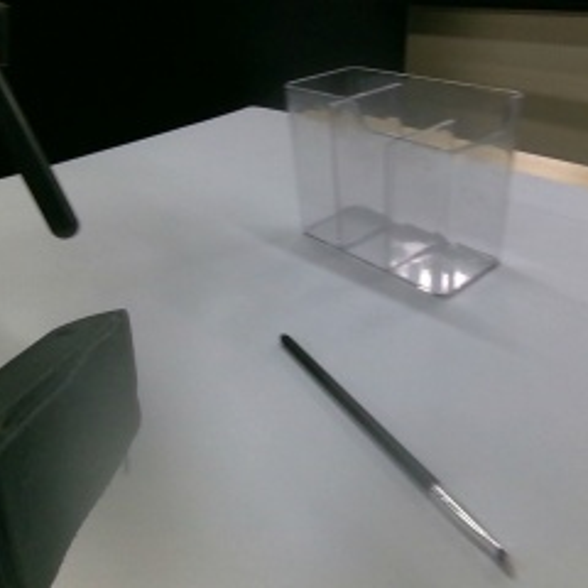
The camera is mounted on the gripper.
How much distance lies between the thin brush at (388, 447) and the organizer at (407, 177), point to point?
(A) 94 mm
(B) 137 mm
B
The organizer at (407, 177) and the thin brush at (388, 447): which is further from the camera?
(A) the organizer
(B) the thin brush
A
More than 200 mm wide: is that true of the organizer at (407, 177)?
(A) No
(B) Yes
A
